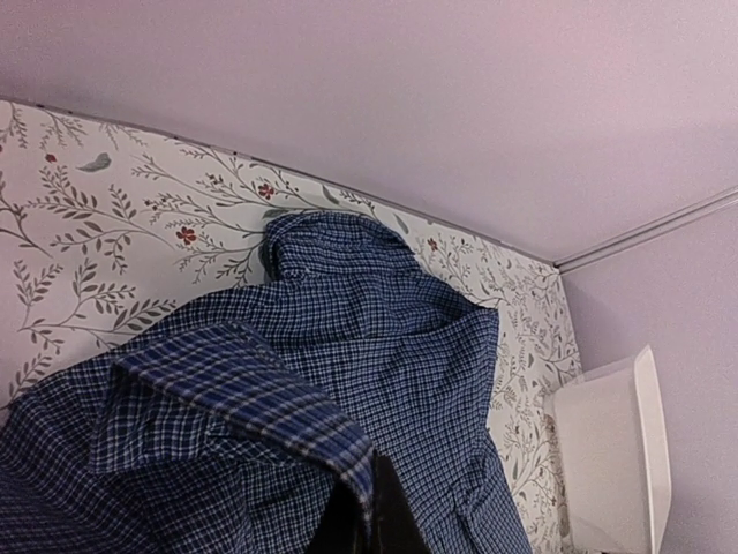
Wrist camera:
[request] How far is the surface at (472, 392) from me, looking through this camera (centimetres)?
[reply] Maybe 40.1 cm.
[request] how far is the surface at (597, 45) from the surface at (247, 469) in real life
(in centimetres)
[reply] Somewhere around 43.6 cm.
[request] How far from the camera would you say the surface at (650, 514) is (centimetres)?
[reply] It's about 39.3 cm away.
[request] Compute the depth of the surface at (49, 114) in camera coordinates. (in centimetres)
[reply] 21.7 cm.
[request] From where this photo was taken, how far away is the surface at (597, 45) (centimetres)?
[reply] That's 25.8 cm.
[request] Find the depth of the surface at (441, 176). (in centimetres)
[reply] Looks like 44.4 cm.
